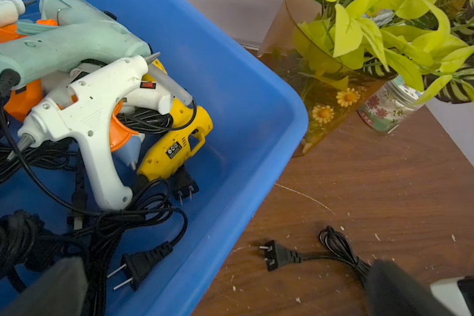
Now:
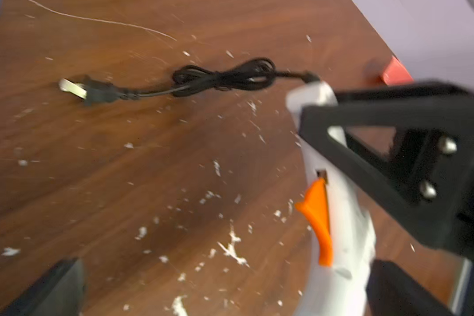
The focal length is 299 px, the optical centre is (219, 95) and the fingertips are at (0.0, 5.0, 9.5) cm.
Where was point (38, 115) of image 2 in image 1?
[245, 253]
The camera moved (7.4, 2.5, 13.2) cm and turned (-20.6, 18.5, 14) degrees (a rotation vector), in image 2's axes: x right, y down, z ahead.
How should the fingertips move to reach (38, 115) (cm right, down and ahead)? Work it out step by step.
Same point in image 1: (245, 253)
Lens distortion: small
Corrected for the turn = (245, 253) rotated by (20.6, -18.5, -14) degrees = (171, 136)
Shift in x = 171 − 38 = 133 px
Pixels from centre = 171 − 219 = -48 px
Depth = (focal length × move right − pixels from centre × move ahead) / shift = (299 × 7.4 − (-48) × 13.2) / 133 = (2212.6 − (-633.6)) / 133 = 2846.2 / 133 = 21.4 cm
Right of the camera = (x − centre x) × depth / focal length = (38 − 219) × 21.4 / 299 = -13.0 cm
Down from the camera = (y − centre y) × depth / focal length = (115 − 95) × 21.4 / 299 = 1.4 cm
From the fingertips = (right, down, depth) − fingertips = (-13.0, 1.4, 21.4) − (0.0, 5.0, 9.5) = (-13.0, -3.6, 11.9) cm
Is that point where the fingertips would close? no
